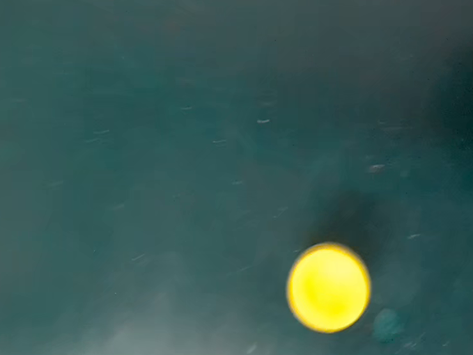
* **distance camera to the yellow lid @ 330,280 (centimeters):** 18.3
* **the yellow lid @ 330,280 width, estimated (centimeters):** 3.3
